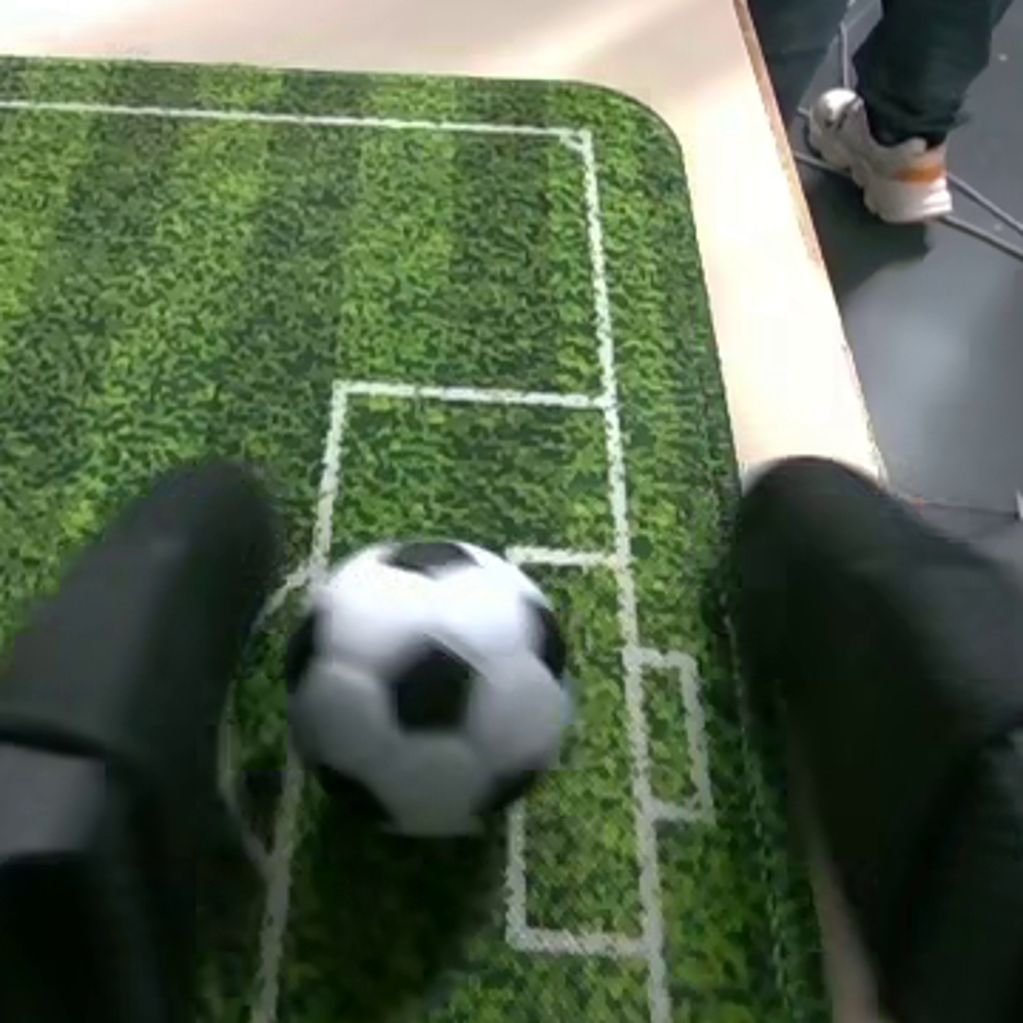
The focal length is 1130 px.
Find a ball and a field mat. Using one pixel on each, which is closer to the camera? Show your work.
Ball: pixel (427, 683), depth ≈ 8.9 cm
Field mat: pixel (24, 311), depth ≈ 13.5 cm
Compare the depths: 8.9 < 13.5
Closer: ball
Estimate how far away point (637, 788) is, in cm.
9.6
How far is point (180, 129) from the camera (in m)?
0.158
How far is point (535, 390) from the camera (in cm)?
12.6
